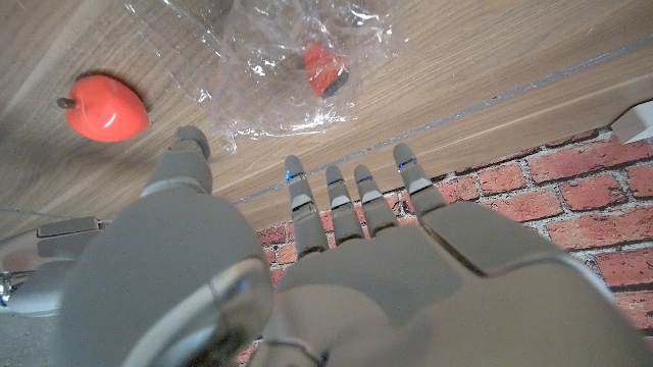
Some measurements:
**Question:** depth from camera for the point at column 405, row 121
Tell me briefly.
**Answer:** Somewhere near 14.3 inches.

**Question:** i need the depth for the point at column 446, row 120
Tell me briefly.
**Answer:** Approximately 14.8 inches.

**Question:** What depth does the camera see the point at column 304, row 100 at? Tell me briefly.
**Answer:** 11.5 inches.

**Question:** Is the point at column 468, row 30 at less than 7.4 inches from the camera? Return a boolean.
**Answer:** False

**Question:** How far does the point at column 59, row 39 lie from the point of view of this shot? Tell me briefly.
**Answer:** Somewhere near 7.5 inches.

**Question:** How much farther away does the point at column 391, row 122 sit than the point at column 274, row 97? Tell me briefly.
**Answer:** The point at column 391, row 122 is farther by 3.2 inches.

